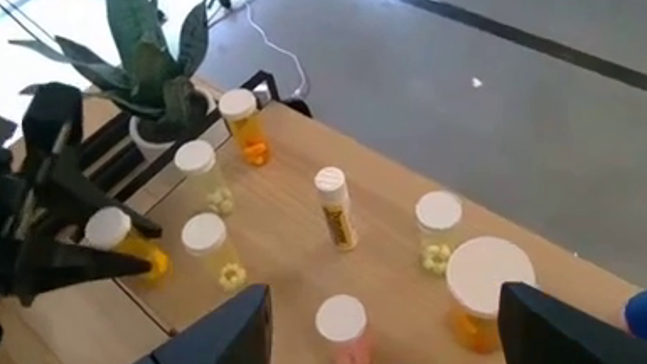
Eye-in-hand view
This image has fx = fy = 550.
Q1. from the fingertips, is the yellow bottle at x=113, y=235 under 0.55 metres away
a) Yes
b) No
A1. a

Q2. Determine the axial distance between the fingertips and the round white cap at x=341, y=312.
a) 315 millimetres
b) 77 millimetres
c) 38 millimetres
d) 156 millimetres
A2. d

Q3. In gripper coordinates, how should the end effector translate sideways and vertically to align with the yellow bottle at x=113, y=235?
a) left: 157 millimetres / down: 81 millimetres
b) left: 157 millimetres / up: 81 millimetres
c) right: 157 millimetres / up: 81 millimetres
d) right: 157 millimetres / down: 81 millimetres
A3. a

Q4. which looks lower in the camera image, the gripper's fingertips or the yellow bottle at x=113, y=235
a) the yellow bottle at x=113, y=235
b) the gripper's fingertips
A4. b

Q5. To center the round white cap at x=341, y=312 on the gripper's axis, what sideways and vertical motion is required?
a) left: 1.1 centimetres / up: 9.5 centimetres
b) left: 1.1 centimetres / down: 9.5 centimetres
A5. b

